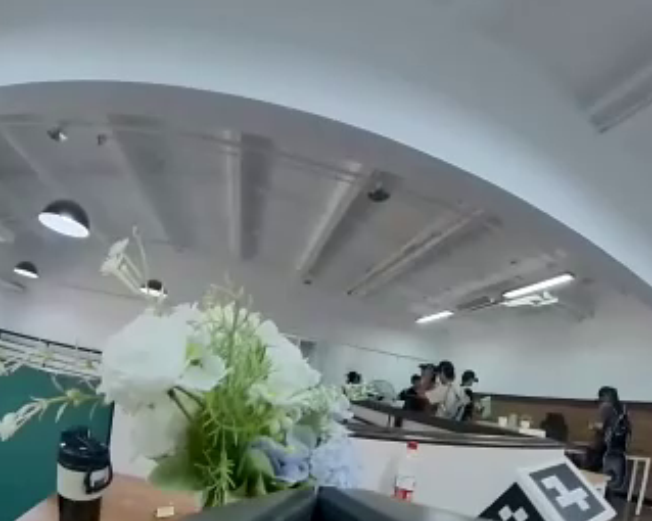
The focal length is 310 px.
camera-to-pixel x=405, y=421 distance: 2.37 meters
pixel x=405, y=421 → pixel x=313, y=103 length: 2.42 meters
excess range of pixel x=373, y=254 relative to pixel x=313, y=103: 4.17 meters
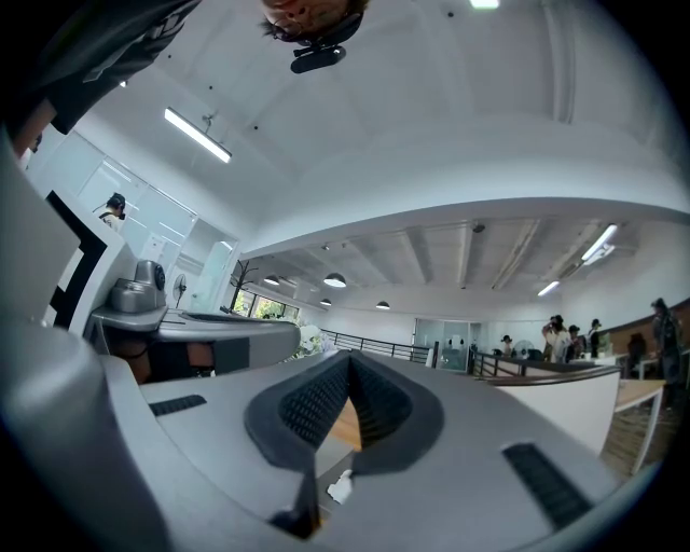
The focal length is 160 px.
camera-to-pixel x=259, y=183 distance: 2.89 meters
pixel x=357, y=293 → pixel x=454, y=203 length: 6.91 meters
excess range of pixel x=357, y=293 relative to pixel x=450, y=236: 4.23 meters
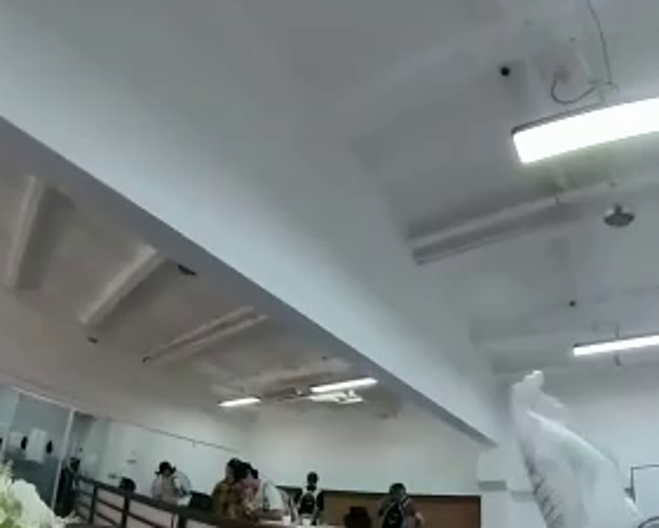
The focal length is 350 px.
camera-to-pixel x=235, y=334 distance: 5.12 meters
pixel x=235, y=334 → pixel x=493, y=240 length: 3.76 meters
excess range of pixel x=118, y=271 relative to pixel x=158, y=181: 3.10 meters
